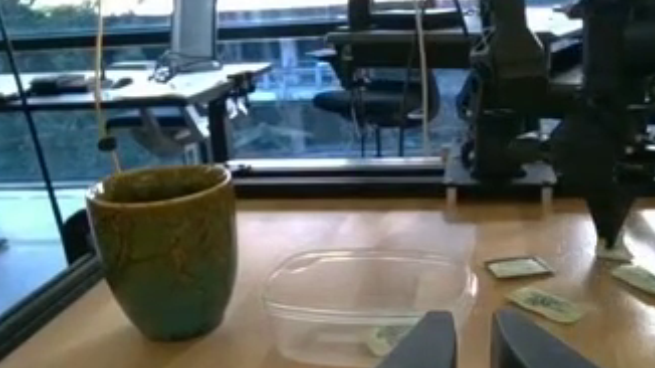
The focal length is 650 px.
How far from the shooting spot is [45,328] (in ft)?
1.717

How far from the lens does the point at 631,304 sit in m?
0.471

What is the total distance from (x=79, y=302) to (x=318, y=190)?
314 millimetres

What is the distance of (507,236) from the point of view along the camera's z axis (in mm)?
622

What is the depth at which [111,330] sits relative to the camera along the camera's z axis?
0.513 m

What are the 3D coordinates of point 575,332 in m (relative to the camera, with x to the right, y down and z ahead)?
(0.177, 0.106, 0.441)

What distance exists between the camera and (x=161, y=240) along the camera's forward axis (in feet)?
1.466

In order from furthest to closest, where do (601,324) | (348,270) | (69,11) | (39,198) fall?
1. (39,198)
2. (69,11)
3. (348,270)
4. (601,324)

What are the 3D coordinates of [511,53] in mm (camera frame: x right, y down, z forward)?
(193, -136, 676)

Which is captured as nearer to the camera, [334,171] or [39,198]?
[334,171]

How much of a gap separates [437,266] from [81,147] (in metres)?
3.153

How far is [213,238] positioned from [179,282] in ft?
0.125

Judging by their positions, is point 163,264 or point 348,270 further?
point 348,270

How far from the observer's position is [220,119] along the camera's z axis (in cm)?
251.9

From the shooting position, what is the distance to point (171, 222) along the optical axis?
44.4 cm

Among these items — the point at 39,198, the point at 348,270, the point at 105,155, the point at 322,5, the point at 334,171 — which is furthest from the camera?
the point at 39,198

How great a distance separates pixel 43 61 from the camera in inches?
140.84

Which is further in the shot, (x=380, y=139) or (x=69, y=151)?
(x=69, y=151)

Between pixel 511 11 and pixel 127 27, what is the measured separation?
3.084 metres

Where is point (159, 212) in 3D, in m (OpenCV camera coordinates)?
(-0.109, 0.019, 0.440)

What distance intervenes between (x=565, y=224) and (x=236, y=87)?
78.19 inches

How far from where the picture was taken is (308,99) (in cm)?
334.6

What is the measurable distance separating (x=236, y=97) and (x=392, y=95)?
722 millimetres
